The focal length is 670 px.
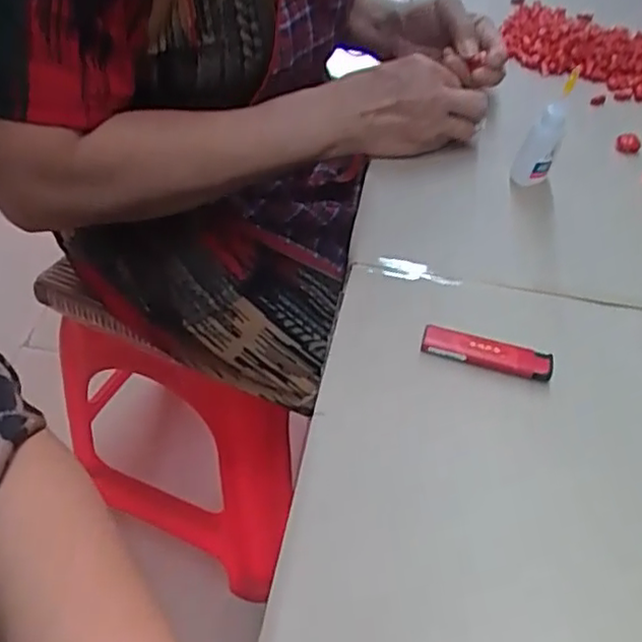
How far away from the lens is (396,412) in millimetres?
362

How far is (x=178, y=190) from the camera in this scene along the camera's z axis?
18.57 inches

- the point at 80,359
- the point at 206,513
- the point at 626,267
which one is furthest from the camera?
the point at 206,513

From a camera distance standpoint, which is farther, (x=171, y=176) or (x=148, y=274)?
(x=148, y=274)

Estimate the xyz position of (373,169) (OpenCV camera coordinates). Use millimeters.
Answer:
(43, -125, 552)

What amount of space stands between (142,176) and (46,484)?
22.6 cm

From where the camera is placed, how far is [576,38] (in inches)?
26.57

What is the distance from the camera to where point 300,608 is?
0.286 m

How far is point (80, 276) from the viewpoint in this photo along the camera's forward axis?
728 millimetres

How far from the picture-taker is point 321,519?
0.315m

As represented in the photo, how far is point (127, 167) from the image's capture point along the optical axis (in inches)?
17.55

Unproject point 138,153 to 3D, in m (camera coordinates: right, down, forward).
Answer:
(-0.124, -0.114, 0.456)

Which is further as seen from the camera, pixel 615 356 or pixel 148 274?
pixel 148 274

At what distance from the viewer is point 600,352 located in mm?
400

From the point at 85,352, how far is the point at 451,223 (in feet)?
1.671

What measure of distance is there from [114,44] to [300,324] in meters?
0.280

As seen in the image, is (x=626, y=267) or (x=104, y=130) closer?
(x=104, y=130)

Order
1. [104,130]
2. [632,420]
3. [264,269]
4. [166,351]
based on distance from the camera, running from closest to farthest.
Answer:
[632,420] < [104,130] < [264,269] < [166,351]

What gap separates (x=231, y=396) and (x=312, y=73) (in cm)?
39.7

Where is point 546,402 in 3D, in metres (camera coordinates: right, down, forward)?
(0.126, 0.046, 0.376)

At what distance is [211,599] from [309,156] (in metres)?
0.771

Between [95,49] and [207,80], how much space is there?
85 millimetres

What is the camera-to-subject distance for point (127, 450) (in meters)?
0.967
